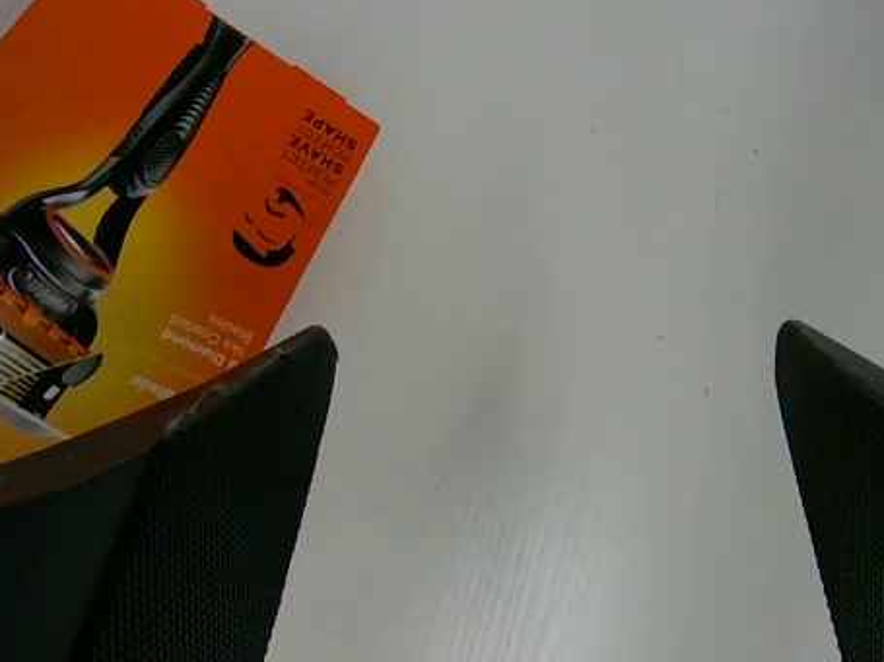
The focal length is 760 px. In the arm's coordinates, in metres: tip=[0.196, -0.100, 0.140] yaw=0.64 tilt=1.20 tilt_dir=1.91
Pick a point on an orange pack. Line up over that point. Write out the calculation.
Orange pack: pixel (140, 175)
Where the gripper would land: (304, 372)
Offset right in the image ≈ -0.060 m
Offset up in the image ≈ 0.052 m
Image right, in the arm's axes = (cos(yaw), sin(yaw)) = (cos(0.64), sin(0.64)) = (0.802, 0.597)
Image up, in the arm's axes = (-sin(yaw), cos(yaw)) = (-0.597, 0.802)
Move = offset right × image right + offset up × image up = -0.060 × (0.802, 0.597) + 0.052 × (-0.597, 0.802) = (-0.079, 0.006) m
Target = tip + move = (0.196, -0.100) + (-0.079, 0.006) = (0.117, -0.094) m
Length of the move = √((-0.079)² + 0.006²) = 0.079 m
Lined up to begin with (within 0.02 m)? 0.079 ≥ 0.02, so no
